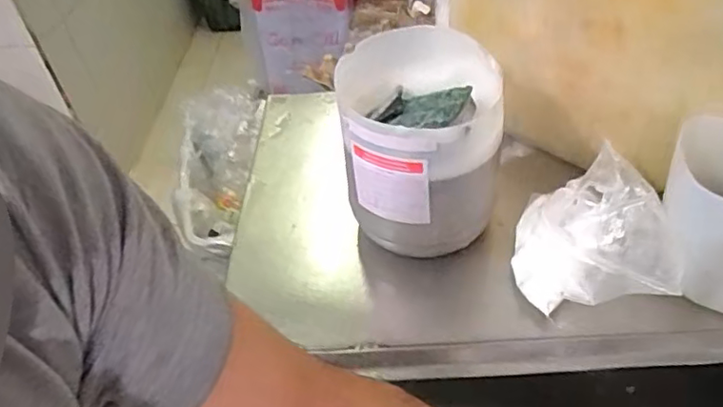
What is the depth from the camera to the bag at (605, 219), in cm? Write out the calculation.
Opposite edges: (514, 240), (666, 216)
Actual size across the view ≈ 14.7 cm
Apparent size = sqrt((666 - 514)^2 + (240 - 216)^2) = 154 px
Focal length ≈ 610 px
Depth = focal length * actual size / apparent size = 610 * 14.7 / 154 = 58.2 cm
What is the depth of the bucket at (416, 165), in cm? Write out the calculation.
Opposite edges: (419, 25), (419, 259)
Actual size across the view ≈ 22.6 cm
Apparent size = 259 - 25 = 234 px
Depth = focal length * actual size / apparent size = 610 * 22.6 / 234 = 58.9 cm
